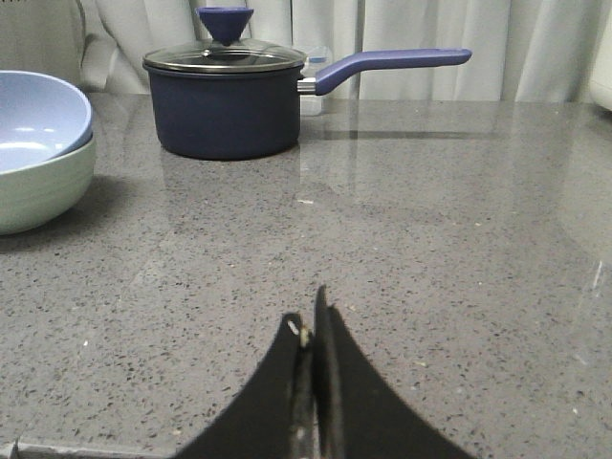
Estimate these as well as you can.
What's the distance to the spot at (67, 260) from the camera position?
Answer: Its depth is about 30.5 cm.
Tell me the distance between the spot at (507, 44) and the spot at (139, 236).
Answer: roughly 61.1 cm
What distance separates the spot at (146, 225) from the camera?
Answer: About 34.9 cm from the camera.
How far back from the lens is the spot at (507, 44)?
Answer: Close to 69.4 cm.
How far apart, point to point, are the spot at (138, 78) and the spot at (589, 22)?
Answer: My estimate is 69.1 cm.
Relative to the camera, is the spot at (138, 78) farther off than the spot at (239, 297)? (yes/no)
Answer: Yes
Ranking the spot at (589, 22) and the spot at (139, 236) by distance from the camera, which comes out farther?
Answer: I think the spot at (589, 22).
